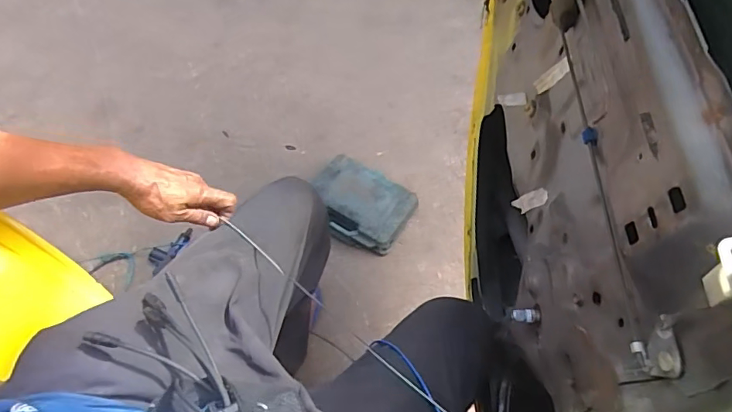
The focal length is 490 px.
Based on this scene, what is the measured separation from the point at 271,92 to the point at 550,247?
1051mm

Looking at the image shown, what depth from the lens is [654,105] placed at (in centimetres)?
30.8

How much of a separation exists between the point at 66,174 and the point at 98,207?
69.7 centimetres

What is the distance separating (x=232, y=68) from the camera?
140.4 cm

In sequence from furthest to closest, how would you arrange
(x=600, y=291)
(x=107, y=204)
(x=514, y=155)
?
1. (x=107, y=204)
2. (x=514, y=155)
3. (x=600, y=291)

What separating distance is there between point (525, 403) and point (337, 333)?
0.494 metres

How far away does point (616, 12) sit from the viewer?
0.352 m

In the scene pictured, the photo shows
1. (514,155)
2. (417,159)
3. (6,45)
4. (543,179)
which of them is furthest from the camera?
(6,45)

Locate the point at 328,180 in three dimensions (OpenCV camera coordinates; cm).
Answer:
(-9.0, -6.0, 117.0)

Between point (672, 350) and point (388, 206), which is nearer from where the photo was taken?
point (672, 350)

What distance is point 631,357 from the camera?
13.42 inches

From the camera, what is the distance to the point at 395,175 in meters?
1.264

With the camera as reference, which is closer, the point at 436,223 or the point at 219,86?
the point at 436,223

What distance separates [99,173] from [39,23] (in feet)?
4.405

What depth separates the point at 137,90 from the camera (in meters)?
1.416

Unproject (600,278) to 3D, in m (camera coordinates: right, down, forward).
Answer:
(0.189, 0.059, 0.396)

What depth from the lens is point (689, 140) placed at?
28.1 centimetres

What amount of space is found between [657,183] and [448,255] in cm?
88.7

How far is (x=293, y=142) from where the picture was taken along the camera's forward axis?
1.294 m

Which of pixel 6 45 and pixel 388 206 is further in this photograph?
pixel 6 45

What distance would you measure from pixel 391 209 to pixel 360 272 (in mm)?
166

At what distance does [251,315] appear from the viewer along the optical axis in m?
0.563

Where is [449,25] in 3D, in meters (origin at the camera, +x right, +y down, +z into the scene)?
(0.254, -0.543, 1.478)
